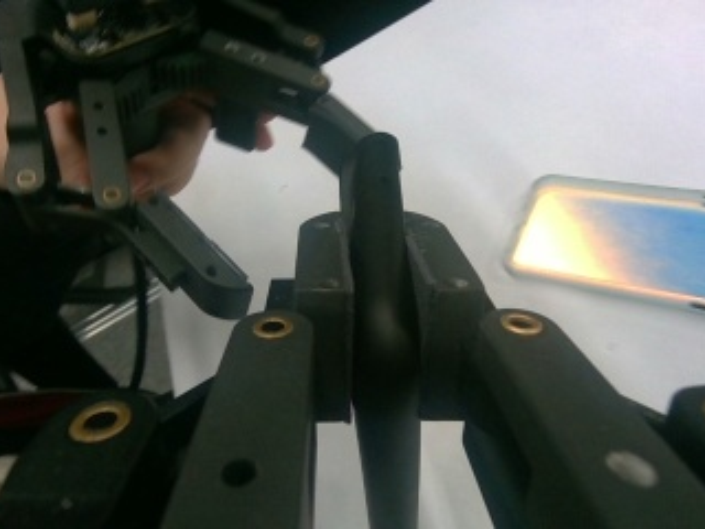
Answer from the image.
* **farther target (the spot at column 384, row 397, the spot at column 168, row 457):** The spot at column 384, row 397
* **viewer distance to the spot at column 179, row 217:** 13.7 cm
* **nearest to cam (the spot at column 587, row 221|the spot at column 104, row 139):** The spot at column 104, row 139
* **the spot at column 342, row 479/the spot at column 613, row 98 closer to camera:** The spot at column 342, row 479
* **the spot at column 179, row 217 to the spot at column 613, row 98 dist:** 33.2 cm
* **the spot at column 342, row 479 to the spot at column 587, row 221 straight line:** 20.9 cm
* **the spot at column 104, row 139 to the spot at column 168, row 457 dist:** 11.2 cm
